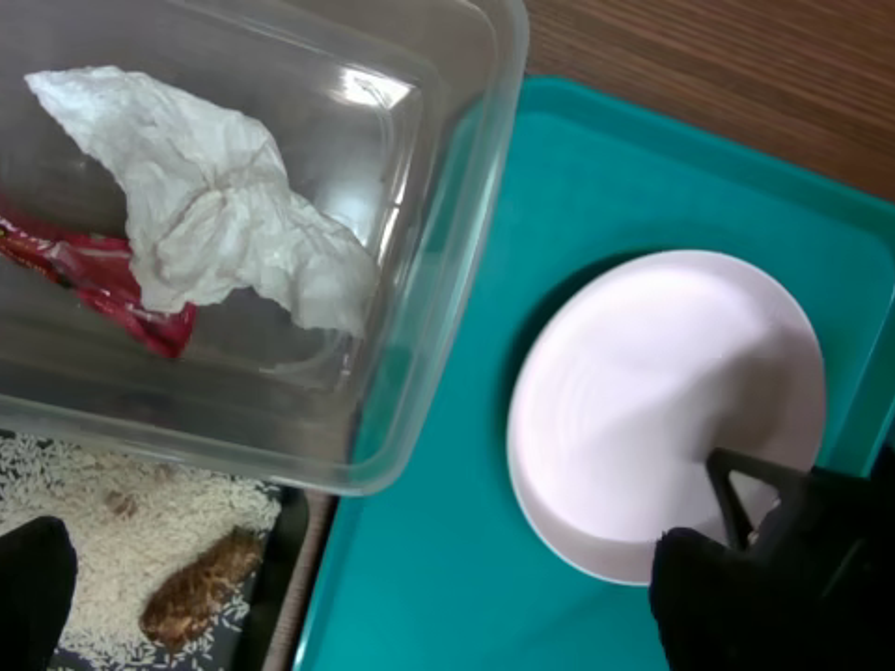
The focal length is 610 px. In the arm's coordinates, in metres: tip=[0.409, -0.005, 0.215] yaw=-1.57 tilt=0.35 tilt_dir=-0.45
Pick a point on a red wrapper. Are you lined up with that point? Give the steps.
Red wrapper: at (84, 261)
Going straight down, the gripper lands at: (295, 342)
Error right in the image ≈ -0.090 m
Error up in the image ≈ 0.041 m
Image right, in the arm's axes = (cos(yaw), sin(yaw)) = (cos(-1.57), sin(-1.57)) = (0.001, -1.000)
Image up, in the arm's axes = (-sin(yaw), cos(yaw)) = (1.000, 0.001)
Move = error right * image right + error up * image up = -0.090 * (0.001, -1.000) + 0.041 * (1.000, 0.001) = (0.041, 0.090) m
New position = tip + move = (0.409, -0.005) + (0.041, 0.090) = (0.450, 0.085) m
Length of the move = sqrt(0.041^2 + 0.090^2) = 0.099 m
Lined up (within 0.02 m)? 0.099 >= 0.02, so no
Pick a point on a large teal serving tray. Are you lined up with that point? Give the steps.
Large teal serving tray: at (448, 593)
Going straight down, the gripper lands at: (295, 342)
Error right in the image ≈ 0.086 m
Error up in the image ≈ -0.147 m
Image right, in the arm's axes = (cos(yaw), sin(yaw)) = (cos(-1.57), sin(-1.57)) = (0.001, -1.000)
Image up, in the arm's axes = (-sin(yaw), cos(yaw)) = (1.000, 0.001)
Move = error right * image right + error up * image up = 0.086 * (0.001, -1.000) + (-0.147) * (1.000, 0.001) = (-0.147, -0.086) m
New position = tip + move = (0.409, -0.005) + (-0.147, -0.086) = (0.262, -0.091) m
Length of the move = sqrt((-0.147)^2 + (-0.086)^2) = 0.170 m
Lined up (within 0.02 m)? 0.170 >= 0.02, so no
